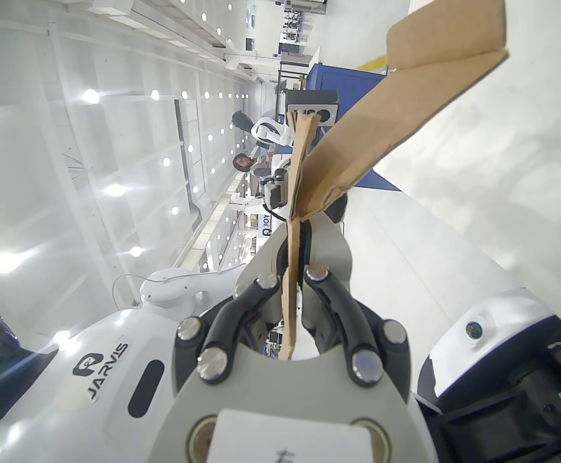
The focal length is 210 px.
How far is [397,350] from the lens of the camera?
0.205 ft

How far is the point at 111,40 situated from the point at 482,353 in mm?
5811

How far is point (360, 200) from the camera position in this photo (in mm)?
2281

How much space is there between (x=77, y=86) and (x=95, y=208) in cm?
190.8

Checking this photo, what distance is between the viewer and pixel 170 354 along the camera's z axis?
0.987 feet

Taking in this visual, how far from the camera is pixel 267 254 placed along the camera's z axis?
4.13 inches

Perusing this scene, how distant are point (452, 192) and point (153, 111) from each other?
18.709ft

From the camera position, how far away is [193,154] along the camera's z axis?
594.5cm

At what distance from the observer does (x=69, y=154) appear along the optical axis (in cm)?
290.5

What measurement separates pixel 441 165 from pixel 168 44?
263.95 inches

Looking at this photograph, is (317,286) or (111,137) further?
(111,137)

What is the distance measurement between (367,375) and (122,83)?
17.787ft

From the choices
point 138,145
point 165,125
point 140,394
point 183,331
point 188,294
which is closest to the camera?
point 183,331

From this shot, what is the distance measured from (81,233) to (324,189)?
433.0 centimetres

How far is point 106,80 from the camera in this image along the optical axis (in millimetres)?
3356

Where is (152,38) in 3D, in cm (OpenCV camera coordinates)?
(-287.6, -399.5, 420.6)

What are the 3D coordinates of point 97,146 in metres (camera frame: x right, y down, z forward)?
(-3.139, -1.283, 3.311)

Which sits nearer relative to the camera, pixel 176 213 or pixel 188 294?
pixel 188 294

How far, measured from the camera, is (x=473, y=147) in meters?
0.300

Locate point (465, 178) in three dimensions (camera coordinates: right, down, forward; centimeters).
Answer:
(27.4, -6.8, 31.1)

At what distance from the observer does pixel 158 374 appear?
0.886 ft

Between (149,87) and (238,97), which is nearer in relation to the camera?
(149,87)

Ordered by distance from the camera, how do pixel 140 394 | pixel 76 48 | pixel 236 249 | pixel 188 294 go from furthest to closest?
1. pixel 236 249
2. pixel 76 48
3. pixel 188 294
4. pixel 140 394
